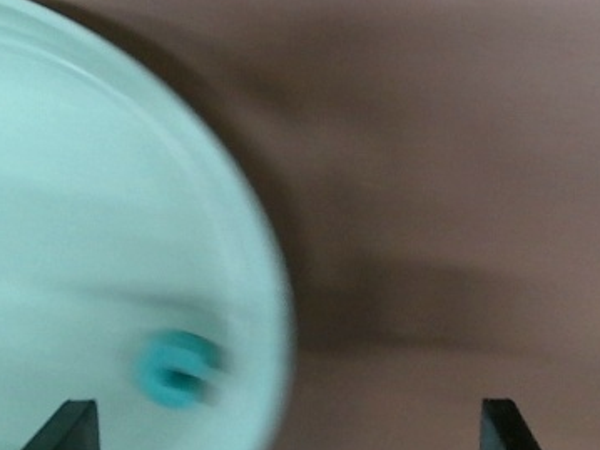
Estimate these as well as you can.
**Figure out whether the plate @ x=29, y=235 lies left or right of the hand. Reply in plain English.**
The plate @ x=29, y=235 lies to the gripper's left.

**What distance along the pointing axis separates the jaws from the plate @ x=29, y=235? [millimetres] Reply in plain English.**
The approach depth from the fingertips to the plate @ x=29, y=235 is about 37 mm.

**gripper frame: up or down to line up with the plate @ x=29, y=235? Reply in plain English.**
In the gripper's own frame, pointing straight at the plate @ x=29, y=235 requires the gripper to move up.

